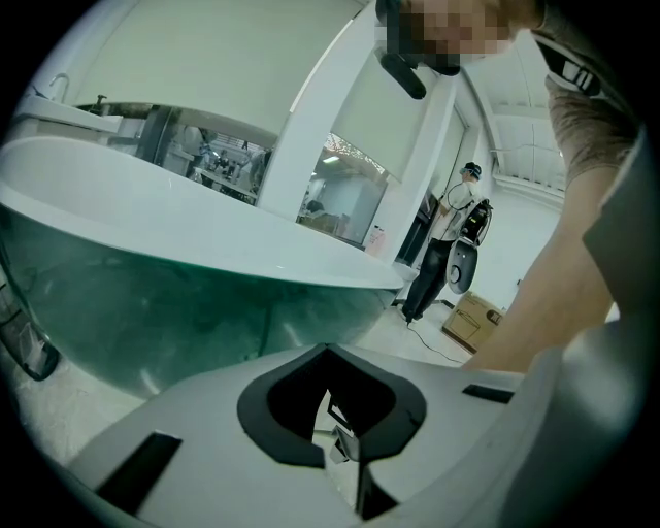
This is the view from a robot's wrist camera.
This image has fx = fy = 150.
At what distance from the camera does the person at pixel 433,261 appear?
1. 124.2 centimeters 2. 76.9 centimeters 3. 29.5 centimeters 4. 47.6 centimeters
1. 124.2 centimeters

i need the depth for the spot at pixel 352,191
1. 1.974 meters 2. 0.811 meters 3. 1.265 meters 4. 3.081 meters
3. 1.265 meters

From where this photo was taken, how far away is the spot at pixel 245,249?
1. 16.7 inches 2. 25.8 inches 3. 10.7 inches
2. 25.8 inches

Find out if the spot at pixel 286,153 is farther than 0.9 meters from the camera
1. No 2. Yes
1. No

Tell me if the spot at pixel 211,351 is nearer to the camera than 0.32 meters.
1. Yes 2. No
1. Yes

